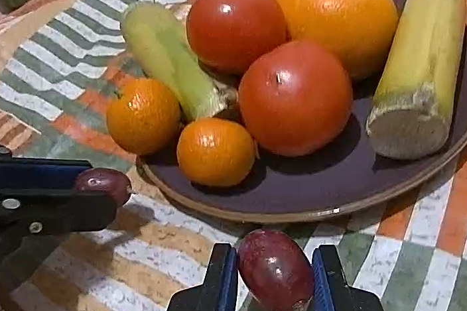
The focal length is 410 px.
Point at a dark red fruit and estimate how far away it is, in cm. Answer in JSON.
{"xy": [272, 266], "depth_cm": 11.2}
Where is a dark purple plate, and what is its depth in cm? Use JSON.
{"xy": [339, 179], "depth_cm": 17.5}
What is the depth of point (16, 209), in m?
0.129
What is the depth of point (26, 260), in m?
0.183
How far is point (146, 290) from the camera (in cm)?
15.9
